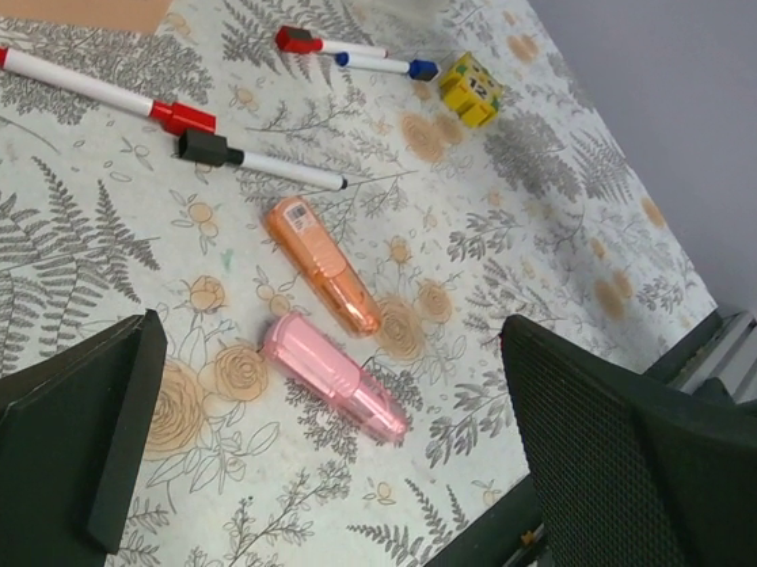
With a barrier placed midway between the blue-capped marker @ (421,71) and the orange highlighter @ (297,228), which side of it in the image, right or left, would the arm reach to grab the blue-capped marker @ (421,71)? right
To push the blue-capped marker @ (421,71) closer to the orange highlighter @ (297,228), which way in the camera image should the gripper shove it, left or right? left
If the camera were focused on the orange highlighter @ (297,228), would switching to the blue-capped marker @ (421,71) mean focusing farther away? yes
